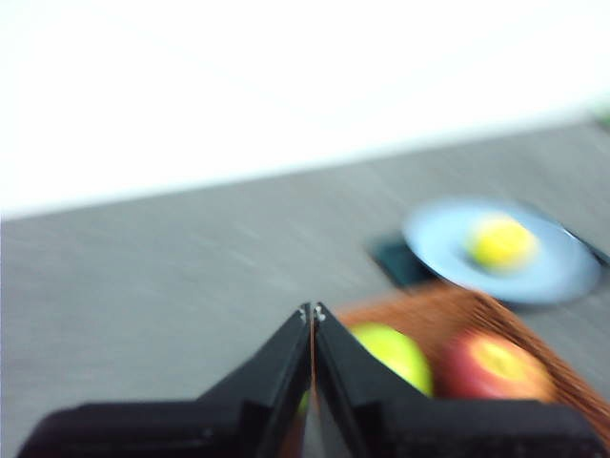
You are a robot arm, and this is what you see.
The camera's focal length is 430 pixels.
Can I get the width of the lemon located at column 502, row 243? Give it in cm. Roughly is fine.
7 cm.
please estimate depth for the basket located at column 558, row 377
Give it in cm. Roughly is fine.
34 cm.
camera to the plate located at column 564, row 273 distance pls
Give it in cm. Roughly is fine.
52 cm.
